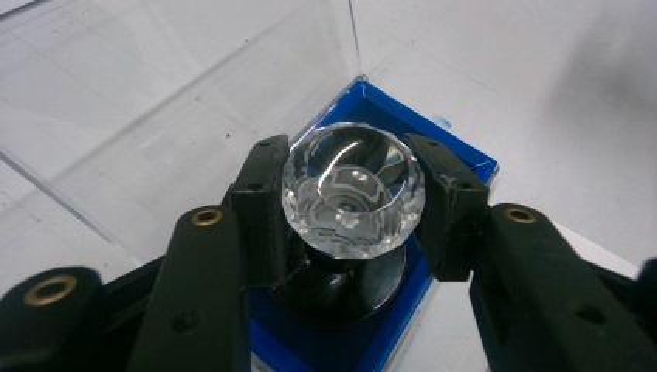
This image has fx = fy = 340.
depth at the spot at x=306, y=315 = 114 millimetres
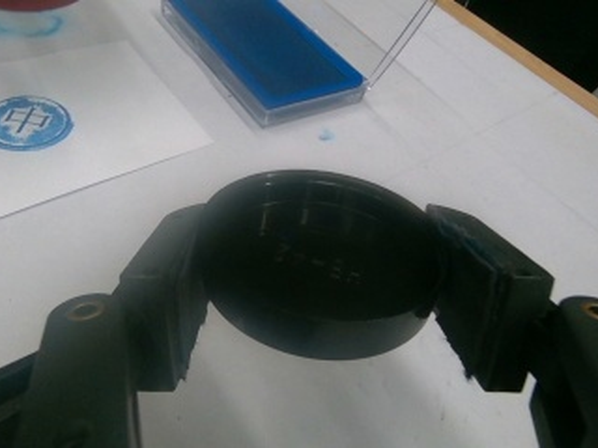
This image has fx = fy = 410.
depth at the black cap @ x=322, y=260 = 87 millimetres
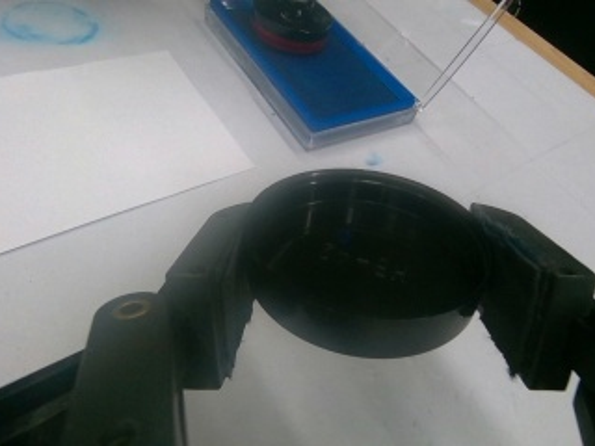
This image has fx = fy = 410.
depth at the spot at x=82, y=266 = 165 millimetres
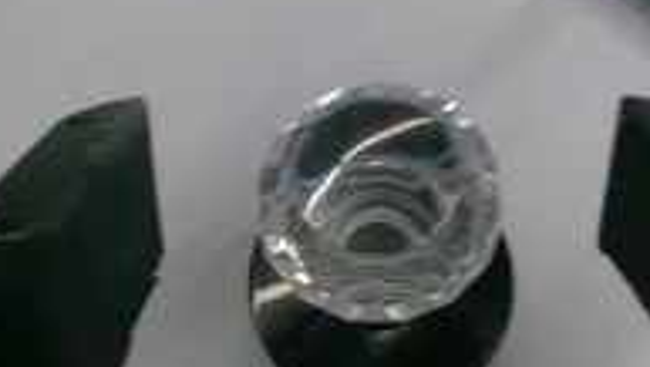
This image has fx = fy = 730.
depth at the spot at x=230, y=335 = 166 millimetres
